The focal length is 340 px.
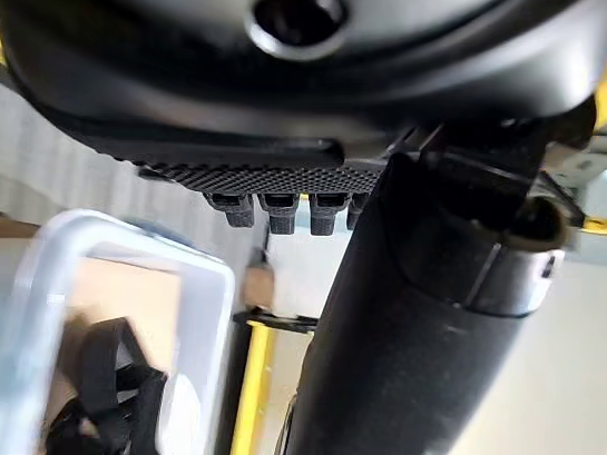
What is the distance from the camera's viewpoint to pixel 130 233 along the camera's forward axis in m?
0.35

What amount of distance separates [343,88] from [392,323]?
43 mm

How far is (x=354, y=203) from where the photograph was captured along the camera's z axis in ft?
0.45

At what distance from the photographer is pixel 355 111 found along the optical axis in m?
0.05

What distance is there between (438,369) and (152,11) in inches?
2.97

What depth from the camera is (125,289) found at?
445 mm

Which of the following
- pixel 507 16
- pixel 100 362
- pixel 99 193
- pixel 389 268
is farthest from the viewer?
pixel 99 193

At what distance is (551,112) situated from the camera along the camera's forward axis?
0.05 metres

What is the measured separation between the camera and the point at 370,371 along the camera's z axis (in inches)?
2.73

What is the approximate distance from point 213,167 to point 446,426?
79 millimetres

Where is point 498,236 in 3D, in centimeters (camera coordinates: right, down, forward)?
(3.1, 0.2, 5.4)

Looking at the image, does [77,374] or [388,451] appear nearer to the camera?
[388,451]

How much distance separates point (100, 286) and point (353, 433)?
1.389ft

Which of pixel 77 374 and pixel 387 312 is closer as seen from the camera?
pixel 387 312

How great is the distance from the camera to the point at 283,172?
0.09m

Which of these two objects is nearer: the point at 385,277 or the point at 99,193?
the point at 385,277

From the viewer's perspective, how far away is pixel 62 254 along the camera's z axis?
28.5 centimetres

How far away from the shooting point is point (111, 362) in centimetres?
34.7

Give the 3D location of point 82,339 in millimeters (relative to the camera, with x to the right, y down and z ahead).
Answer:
(-247, 126, 374)

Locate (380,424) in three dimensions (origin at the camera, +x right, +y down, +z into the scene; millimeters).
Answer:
(17, 45, 73)

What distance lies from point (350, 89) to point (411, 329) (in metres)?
0.04

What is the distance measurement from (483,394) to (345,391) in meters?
0.03

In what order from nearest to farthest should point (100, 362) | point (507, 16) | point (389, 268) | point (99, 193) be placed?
point (507, 16)
point (389, 268)
point (100, 362)
point (99, 193)
